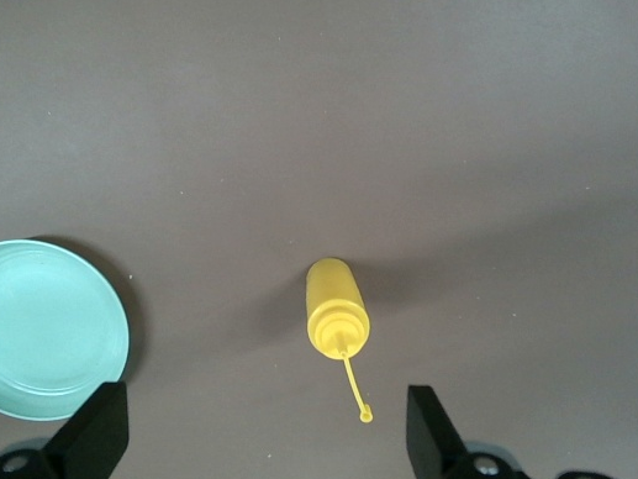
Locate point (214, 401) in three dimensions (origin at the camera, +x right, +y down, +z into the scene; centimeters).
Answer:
(-11.7, 18.0, 53.3)

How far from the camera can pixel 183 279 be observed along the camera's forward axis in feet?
1.640

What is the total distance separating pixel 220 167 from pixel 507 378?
385mm

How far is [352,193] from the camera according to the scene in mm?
484

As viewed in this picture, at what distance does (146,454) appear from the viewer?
54.6 cm

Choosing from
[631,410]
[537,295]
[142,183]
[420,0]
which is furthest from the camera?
[631,410]

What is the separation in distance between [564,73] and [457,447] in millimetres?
455

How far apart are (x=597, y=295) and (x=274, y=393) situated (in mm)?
363

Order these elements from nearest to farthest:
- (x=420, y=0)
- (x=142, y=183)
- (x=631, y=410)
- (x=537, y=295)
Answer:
(x=420, y=0) → (x=142, y=183) → (x=537, y=295) → (x=631, y=410)

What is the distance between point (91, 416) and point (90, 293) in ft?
1.328

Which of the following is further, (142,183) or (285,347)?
(285,347)

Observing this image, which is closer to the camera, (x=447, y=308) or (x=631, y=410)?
(x=447, y=308)

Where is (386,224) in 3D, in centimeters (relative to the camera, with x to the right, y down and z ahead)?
(6.9, -1.6, 49.2)

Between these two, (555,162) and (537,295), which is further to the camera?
(537,295)

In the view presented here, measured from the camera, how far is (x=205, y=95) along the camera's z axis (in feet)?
1.504

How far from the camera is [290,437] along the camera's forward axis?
546 millimetres

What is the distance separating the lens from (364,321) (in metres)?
0.369

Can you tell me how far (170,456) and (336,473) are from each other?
19.1 cm

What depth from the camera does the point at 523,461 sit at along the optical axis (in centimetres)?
56.1

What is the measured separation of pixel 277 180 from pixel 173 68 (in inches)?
5.83

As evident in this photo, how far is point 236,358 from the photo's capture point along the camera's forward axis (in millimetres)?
522

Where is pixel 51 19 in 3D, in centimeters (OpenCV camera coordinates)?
(-25.7, -21.1, 43.8)

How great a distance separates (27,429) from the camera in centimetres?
53.5
